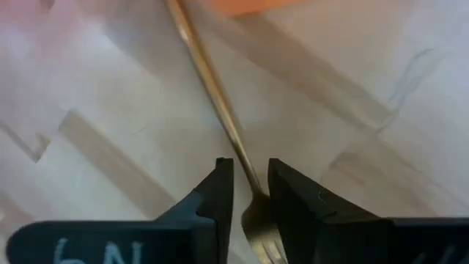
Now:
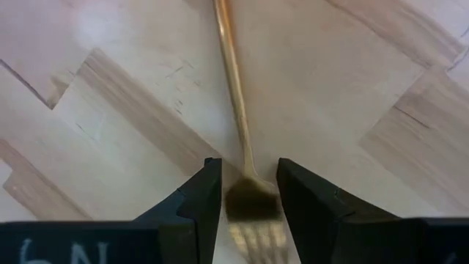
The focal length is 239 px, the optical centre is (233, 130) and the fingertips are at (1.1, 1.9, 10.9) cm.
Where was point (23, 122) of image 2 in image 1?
[12, 172]
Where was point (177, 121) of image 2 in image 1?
[143, 173]
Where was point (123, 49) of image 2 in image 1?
[94, 110]
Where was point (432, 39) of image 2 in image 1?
[363, 104]
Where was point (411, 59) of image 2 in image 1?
[347, 122]
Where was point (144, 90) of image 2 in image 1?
[114, 146]
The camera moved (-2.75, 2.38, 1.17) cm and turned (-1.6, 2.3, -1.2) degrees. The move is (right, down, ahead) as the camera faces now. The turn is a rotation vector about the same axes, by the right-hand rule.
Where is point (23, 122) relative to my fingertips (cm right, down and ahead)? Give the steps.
Match in image 1: (12, 172)
Lens distortion: small
With the camera's turn undone = (12, 172) rotated by (1.6, -2.3, 1.2) degrees = (-6, 162)
Disparity in y = 162 − 122 = 40 px
Pixels from centre = 162 − 130 = 32 px
Depth = (focal length × move down − pixels from centre × move ahead) ÷ disparity = (239 × 2.38 − 32 × 1.17) ÷ 40 = (568.82 − 37.44) ÷ 40 = 531.38 ÷ 40 = 13.3 cm
Right of the camera ≈ -11.9 cm
Down from the camera ≈ -0.4 cm
Offset = (right, down, depth) − fingertips = (-11.9, -0.4, 13.3) − (1.1, 1.9, 10.9) = (-13.0, -2.3, 2.4) cm
Between the fingers? no
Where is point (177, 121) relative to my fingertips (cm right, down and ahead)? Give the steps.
Match in image 1: (143, 173)
Lens distortion: small
With the camera's turn undone = (143, 173) rotated by (1.6, -2.3, 1.2) degrees = (131, 165)
Disparity in x = 131 − 177 = -46 px
Pixels from centre = 131 − 233 = -102 px
Depth = (focal length × move right − pixels from centre × move ahead) ÷ disparity = (239 × (-2.75) − (-102) × 1.17) ÷ (-46) = (-657.25 − (-119.34)) ÷ (-46) = -537.91 ÷ (-46) = 11.7 cm
Right of the camera = (x − centre x) × depth ÷ focal length = (177 − 233) × 11.7 ÷ 239 = -2.7 cm
Down from the camera = (y − centre y) × depth ÷ focal length = (121 − 130) × 11.7 ÷ 239 = -0.4 cm
Offset = (right, down, depth) − fingertips = (-2.7, -0.4, 11.7) − (1.1, 1.9, 10.9) = (-3.8, -2.3, 0.8) cm
Between the fingers? no
